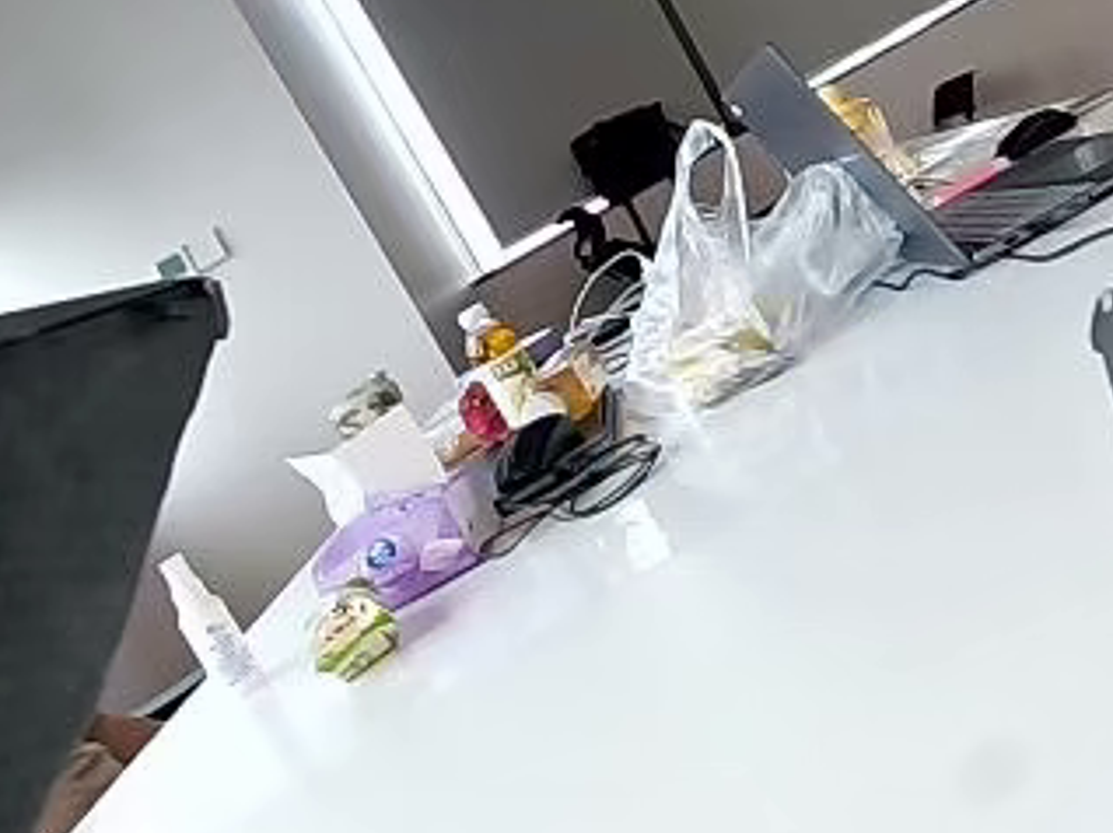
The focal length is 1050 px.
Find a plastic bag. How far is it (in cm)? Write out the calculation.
Location: (740, 295)
Edge pixels: (651, 261), (840, 311)
Size in the image = sqrt((840 - 651)^2 + (311 - 261)^2) = 196 px
Real size: about 17.3 cm
Depth = focal length * real size / size in the image = 1050 * 17.3 / 196 = 92.7 cm
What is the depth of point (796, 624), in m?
0.449
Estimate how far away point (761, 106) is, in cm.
97.2
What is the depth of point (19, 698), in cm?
6.8
